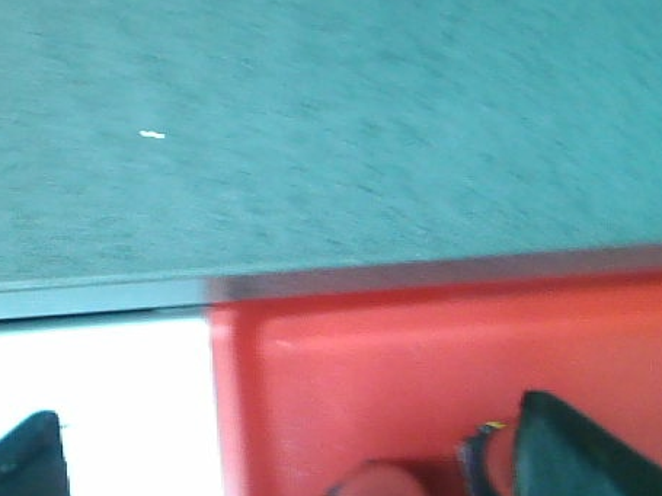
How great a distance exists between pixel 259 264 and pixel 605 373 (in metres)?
0.195

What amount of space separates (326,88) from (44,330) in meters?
0.196

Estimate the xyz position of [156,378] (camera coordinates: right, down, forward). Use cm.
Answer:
(-9.1, 6.8, 36.6)

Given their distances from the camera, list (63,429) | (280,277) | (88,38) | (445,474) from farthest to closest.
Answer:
(445,474) → (88,38) → (280,277) → (63,429)

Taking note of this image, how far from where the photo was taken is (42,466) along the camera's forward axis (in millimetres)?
97

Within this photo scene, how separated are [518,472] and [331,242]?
7.35 inches

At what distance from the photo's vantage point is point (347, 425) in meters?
0.359

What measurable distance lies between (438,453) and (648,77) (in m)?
0.196

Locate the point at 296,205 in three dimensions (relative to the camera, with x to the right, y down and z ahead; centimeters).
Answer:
(-1.5, -1.8, 30.0)

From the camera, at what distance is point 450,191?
0.305 metres

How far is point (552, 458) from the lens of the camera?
101 millimetres

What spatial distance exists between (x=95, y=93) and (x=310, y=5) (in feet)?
0.349

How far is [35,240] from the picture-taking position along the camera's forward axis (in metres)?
0.290

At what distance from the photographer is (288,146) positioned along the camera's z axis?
1.014ft

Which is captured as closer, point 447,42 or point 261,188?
point 261,188

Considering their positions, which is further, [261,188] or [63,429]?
[261,188]

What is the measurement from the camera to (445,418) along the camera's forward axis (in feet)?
1.186

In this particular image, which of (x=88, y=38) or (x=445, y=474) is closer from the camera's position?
(x=88, y=38)

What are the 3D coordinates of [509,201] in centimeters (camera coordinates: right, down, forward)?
(7.4, -1.9, 30.4)

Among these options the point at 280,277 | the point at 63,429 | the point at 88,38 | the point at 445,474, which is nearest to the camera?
the point at 63,429

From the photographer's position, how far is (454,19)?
33.4 cm

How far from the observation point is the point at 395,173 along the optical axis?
0.306m

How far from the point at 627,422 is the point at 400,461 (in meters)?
0.114
